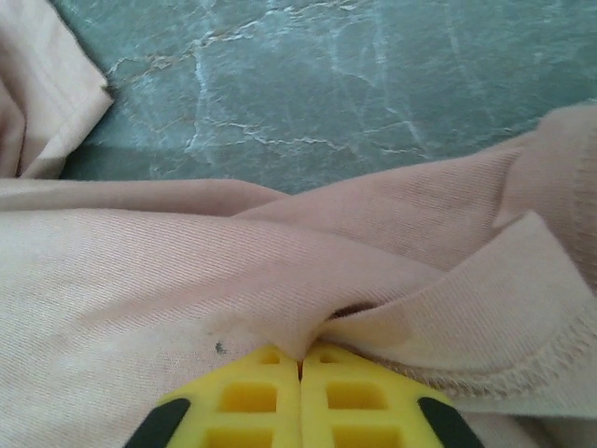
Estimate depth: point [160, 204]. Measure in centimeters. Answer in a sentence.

Point [160, 204] lies at roughly 12.4 centimeters from the camera.

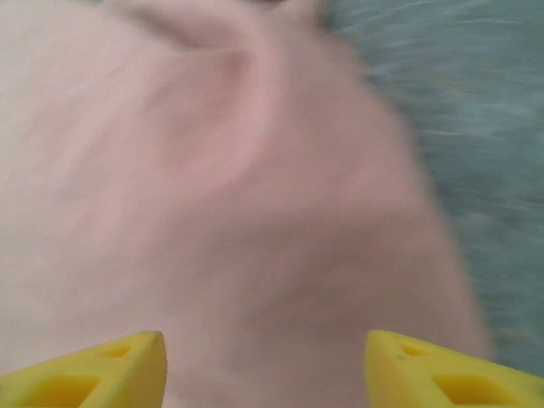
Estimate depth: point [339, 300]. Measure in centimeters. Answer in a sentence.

Point [339, 300] lies at roughly 15.2 centimeters from the camera.

